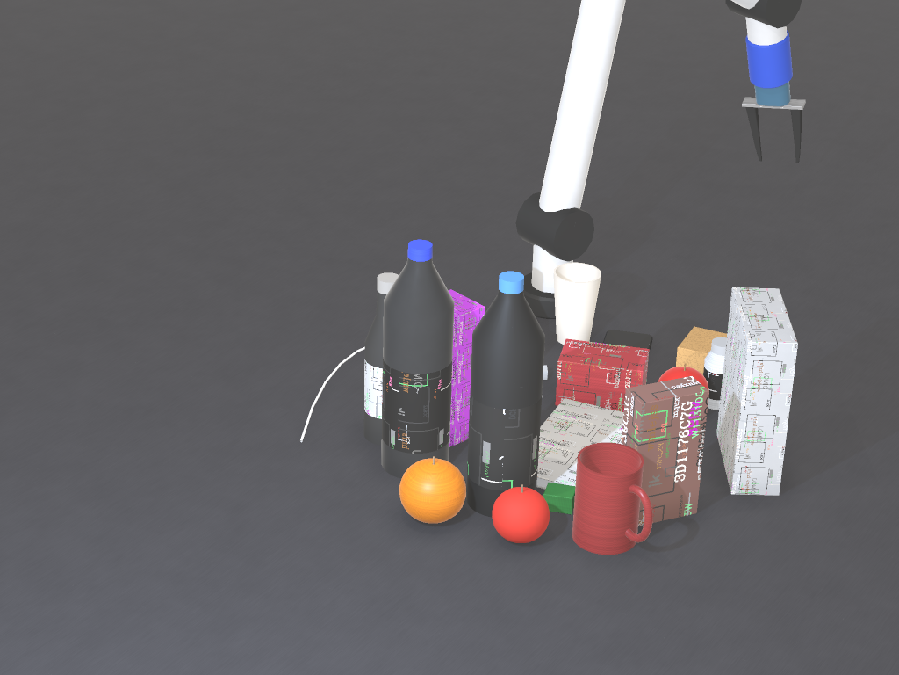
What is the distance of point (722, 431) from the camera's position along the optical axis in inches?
99.98

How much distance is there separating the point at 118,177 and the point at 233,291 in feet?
1.634

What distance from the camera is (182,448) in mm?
2513

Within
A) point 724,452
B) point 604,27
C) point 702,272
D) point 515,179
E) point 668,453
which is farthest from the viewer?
point 515,179

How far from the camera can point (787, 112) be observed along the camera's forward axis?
12.137 ft

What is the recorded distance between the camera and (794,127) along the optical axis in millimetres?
3076

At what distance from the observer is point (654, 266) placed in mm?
3057

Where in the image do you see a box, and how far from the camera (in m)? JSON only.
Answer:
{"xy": [668, 443], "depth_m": 2.338}

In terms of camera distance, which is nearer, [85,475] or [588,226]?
[85,475]

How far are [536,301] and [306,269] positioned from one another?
38.5 centimetres

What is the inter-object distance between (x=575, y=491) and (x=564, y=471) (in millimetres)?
139

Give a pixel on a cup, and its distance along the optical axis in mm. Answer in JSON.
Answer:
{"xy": [575, 300], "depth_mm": 2761}

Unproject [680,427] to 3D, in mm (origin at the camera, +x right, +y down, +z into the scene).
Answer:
(281, 109, 2335)

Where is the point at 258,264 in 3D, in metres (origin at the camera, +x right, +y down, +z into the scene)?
(-0.300, -0.114, 3.021)

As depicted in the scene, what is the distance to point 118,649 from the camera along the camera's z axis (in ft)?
6.972

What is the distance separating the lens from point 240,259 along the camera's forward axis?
303.6cm

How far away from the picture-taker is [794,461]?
8.295ft

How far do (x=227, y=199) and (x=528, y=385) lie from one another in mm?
1092

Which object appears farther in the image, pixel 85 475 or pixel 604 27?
pixel 604 27
